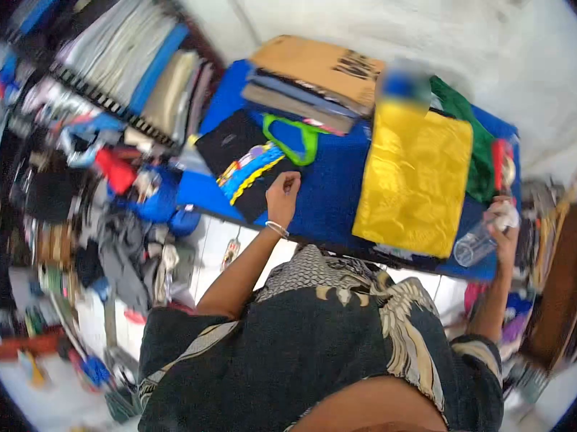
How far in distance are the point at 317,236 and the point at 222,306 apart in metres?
0.32

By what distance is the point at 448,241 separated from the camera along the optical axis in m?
0.33

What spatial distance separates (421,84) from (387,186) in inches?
13.08

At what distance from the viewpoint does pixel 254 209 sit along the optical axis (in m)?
0.60

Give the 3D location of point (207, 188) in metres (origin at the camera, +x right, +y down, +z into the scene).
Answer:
(-0.242, -0.082, 0.631)

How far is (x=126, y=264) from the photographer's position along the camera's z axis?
946mm

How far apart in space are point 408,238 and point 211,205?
0.53 meters

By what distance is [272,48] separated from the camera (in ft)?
1.53

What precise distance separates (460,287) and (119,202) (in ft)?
7.66

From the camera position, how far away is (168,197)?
3.764 feet

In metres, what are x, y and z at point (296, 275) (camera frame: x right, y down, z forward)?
(0.011, 0.085, 0.306)

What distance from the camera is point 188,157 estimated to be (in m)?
0.64

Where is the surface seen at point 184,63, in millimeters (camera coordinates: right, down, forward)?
(-329, -470, 510)

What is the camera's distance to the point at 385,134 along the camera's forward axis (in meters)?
0.36

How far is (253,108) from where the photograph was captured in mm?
618

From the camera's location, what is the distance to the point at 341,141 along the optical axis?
53.7cm
